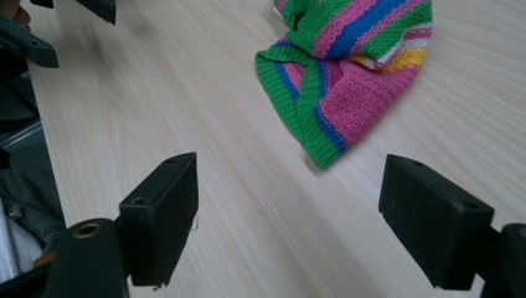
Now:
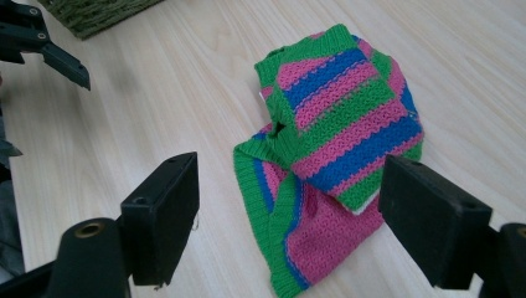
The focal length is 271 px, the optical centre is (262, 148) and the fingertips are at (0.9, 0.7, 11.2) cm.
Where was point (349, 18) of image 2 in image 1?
out of view
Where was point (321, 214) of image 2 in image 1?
[348, 71]
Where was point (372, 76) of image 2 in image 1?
out of view
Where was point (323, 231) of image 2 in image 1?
[352, 85]
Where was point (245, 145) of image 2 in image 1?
[265, 52]
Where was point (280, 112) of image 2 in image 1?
[297, 1]
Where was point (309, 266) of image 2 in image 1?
[343, 122]
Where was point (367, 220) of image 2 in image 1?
[392, 79]
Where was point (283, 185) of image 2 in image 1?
[306, 74]
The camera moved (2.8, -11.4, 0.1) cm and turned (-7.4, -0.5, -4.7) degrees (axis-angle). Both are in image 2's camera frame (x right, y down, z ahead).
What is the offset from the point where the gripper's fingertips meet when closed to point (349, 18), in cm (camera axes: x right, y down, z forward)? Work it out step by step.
In image 1: out of view, so can't triangulate
Depth by eye ≈ 27.0 cm
Right of the camera ≈ 8.7 cm
Down from the camera ≈ -13.2 cm
Offset = (right, down, depth) − fingertips = (8.7, -13.2, 27.0) − (0.9, 0.7, 11.2) = (7.8, -13.9, 15.8) cm
Between the fingers? no
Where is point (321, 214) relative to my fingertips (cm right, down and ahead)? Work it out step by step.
In image 1: (348, 71)
Lens distortion: small
With the camera's turn undone = (348, 71) rotated by (7.4, 0.5, 4.7) degrees = (362, 39)
Shift in y = 39 − 214 = -175 px
Pixels from centre = 39 − 148 = -109 px
Depth = (focal length × move down − pixels from centre × move ahead) ÷ shift = (271 × (-11.4) − (-109) × 0.1) ÷ (-175) = (-3089.4 − (-10.9)) ÷ (-175) = -3078.5 ÷ (-175) = 17.6 cm
Right of the camera = (x − centre x) × depth ÷ focal length = (321 − 262) × 17.6 ÷ 271 = 3.8 cm
Down from the camera = (y − centre y) × depth ÷ focal length = (214 − 148) × 17.6 ÷ 271 = 4.3 cm
Offset = (right, down, depth) − fingertips = (3.8, 4.3, 17.6) − (0.9, 0.7, 11.2) = (2.9, 3.6, 6.4) cm
Between the fingers? no
